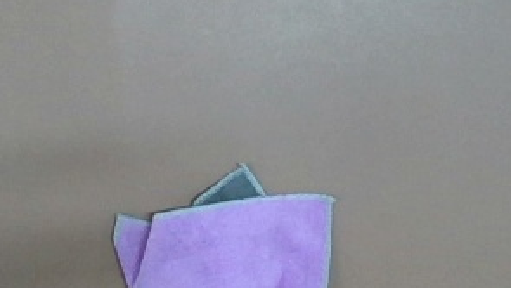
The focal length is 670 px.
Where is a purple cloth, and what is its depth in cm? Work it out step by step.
Location: (232, 264)
Edge pixels: (123, 272), (327, 264)
Apparent span = √((327 − 123)² + (272 − 264)²) = 204 px
True span ≈ 19.0 cm
Depth = focal length × true span ÷ apparent span = 670 × 19.0 ÷ 204 = 62.4 cm
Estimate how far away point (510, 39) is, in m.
0.62
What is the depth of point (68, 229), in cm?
62.1
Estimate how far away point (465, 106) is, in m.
0.62
